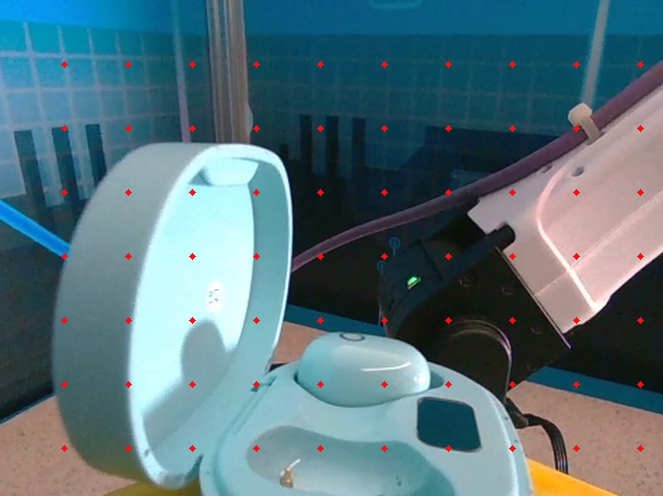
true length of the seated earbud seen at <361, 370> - 0.8 inches
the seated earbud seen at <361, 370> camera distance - 3.2 inches
